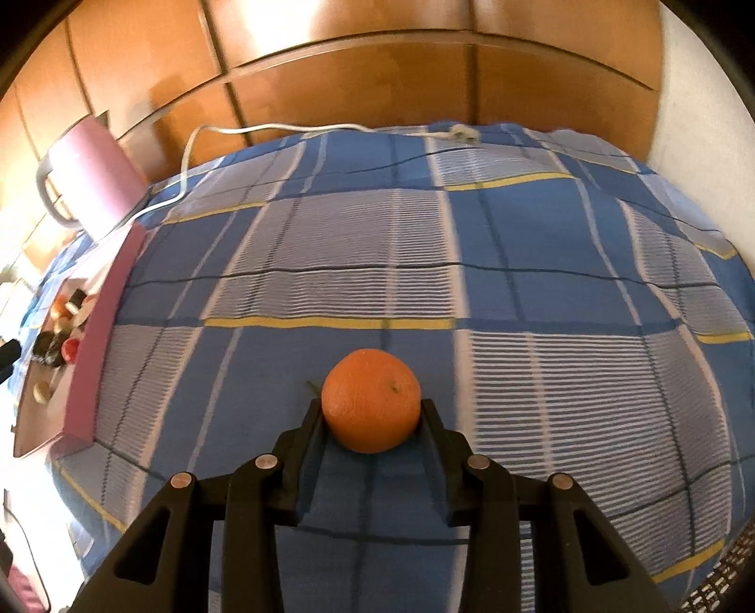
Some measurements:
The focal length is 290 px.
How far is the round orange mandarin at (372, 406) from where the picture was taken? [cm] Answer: approx. 10.1 centimetres
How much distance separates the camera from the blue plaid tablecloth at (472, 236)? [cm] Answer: approx. 19.6 centimetres
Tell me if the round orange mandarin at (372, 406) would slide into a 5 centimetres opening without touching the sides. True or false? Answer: true
